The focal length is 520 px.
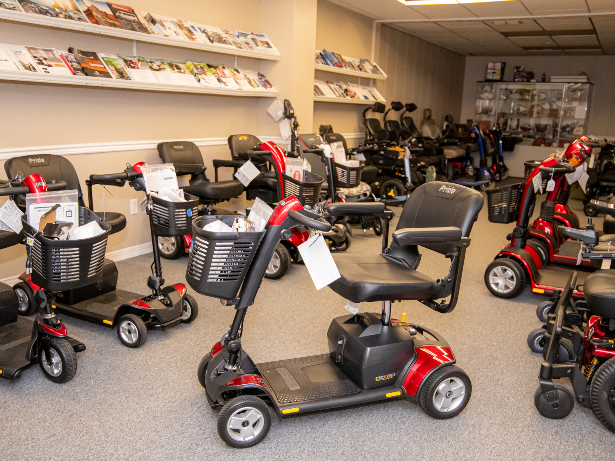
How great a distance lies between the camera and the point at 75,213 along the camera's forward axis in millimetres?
2477

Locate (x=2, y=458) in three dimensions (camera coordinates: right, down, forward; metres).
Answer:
(-1.17, 0.87, 1.93)

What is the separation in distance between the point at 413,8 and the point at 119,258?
5.25 metres

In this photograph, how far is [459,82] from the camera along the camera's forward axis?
12716mm

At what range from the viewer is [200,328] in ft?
10.4

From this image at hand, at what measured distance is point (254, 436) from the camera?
206cm

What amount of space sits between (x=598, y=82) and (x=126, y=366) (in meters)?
12.6

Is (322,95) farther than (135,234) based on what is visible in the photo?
Yes

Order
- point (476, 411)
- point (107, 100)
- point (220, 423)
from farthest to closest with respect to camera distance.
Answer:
1. point (107, 100)
2. point (476, 411)
3. point (220, 423)

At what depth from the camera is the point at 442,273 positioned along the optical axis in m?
4.45

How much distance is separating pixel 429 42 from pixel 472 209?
907 centimetres

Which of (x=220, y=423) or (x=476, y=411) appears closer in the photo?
(x=220, y=423)

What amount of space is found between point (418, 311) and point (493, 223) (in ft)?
11.7

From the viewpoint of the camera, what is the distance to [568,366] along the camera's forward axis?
226 cm

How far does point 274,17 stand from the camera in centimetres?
584

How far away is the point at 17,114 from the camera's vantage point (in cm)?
360

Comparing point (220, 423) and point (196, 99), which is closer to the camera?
point (220, 423)

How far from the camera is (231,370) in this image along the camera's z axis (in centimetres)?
208

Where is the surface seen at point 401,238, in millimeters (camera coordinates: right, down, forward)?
(372, 31, 2062)

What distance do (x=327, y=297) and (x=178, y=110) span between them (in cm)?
244

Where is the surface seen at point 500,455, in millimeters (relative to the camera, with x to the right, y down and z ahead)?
(775, 906, 2095)

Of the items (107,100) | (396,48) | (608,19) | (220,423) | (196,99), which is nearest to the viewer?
(220,423)

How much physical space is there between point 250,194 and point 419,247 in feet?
5.80
